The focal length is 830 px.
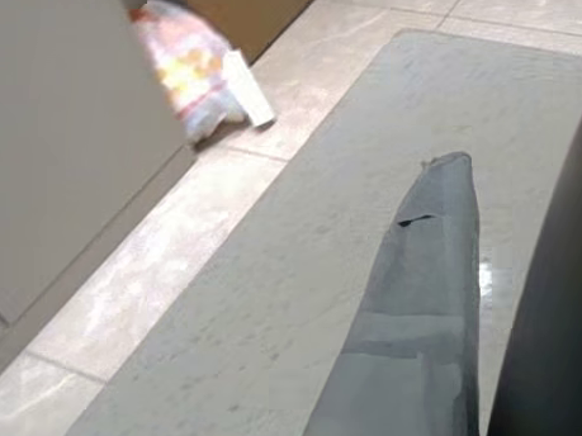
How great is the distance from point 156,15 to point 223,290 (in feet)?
5.041

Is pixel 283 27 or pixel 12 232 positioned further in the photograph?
pixel 283 27

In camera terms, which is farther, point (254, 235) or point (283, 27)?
point (283, 27)

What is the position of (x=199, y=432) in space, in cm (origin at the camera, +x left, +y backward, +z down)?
(3.9, -39.1, 9.9)

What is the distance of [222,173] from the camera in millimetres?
1834

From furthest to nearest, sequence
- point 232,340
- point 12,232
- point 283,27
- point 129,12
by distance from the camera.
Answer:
point 283,27, point 129,12, point 12,232, point 232,340

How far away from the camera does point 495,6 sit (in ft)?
6.902

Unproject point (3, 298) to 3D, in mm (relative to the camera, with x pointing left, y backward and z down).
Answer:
(486, -1569, 142)

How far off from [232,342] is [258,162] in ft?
4.626

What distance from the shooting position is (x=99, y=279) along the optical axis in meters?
1.711

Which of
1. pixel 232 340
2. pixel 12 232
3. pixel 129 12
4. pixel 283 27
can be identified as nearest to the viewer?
pixel 232 340

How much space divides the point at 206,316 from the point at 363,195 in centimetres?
10.9

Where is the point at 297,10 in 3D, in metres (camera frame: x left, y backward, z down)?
(-0.027, -2.261, -0.556)

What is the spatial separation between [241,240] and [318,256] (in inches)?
1.91

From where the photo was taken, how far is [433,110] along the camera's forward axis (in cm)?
50.9

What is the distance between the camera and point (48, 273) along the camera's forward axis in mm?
1638

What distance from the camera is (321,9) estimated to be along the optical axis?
2294 mm

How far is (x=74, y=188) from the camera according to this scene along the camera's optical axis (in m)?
1.644

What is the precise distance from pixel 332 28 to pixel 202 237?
79.8 cm

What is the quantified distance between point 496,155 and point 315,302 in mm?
138

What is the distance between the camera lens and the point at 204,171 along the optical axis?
1862 mm

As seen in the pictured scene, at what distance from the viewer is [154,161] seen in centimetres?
179.6
